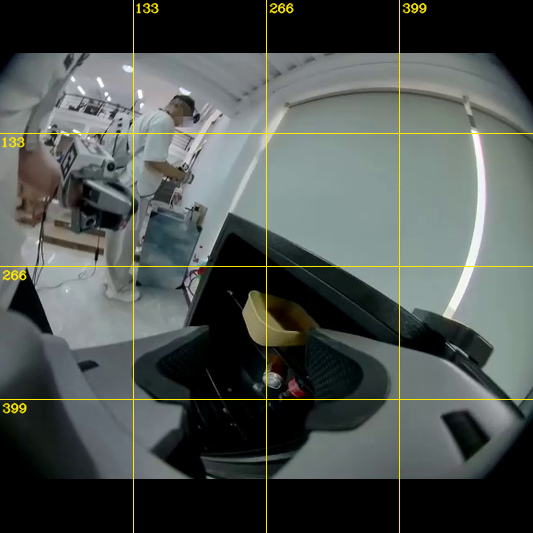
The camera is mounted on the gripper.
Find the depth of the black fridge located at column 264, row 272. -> Approximately 31.9 cm.
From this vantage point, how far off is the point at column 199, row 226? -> Approximately 129.9 cm.
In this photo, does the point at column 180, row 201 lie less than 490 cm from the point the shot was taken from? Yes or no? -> Yes.
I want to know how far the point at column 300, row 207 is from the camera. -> Approximately 86.4 cm.
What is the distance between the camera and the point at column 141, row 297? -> Approximately 102.9 cm.
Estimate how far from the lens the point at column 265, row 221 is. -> Approximately 105.7 cm.
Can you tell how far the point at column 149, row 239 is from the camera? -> Approximately 103.5 cm.
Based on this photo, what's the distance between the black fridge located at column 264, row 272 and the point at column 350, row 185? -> Approximately 75.3 cm.
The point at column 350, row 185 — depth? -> Approximately 65.9 cm.
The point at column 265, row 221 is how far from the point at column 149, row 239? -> Approximately 108.9 cm.
